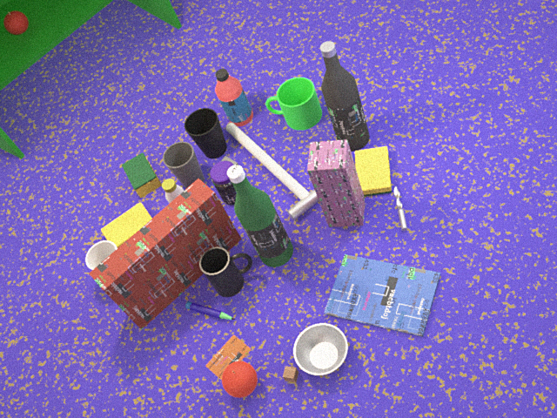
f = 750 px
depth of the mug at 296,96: 1.9 m
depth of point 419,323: 1.5 m
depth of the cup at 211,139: 1.8 m
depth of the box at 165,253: 1.5 m
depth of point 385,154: 1.7 m
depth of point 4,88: 2.2 m
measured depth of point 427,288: 1.5 m
